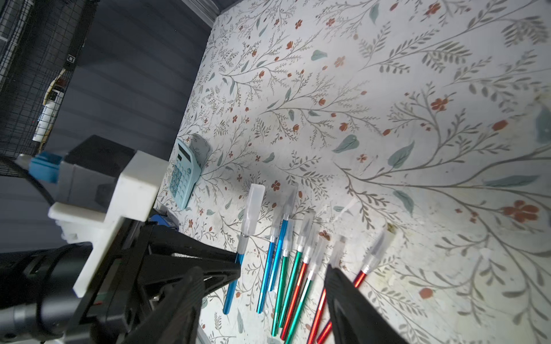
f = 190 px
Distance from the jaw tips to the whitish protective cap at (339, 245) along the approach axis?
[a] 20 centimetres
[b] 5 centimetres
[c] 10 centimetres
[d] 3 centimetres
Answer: c
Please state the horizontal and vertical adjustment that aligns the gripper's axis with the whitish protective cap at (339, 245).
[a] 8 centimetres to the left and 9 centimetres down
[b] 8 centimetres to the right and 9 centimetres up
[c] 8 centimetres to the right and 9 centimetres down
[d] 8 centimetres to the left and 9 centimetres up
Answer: c
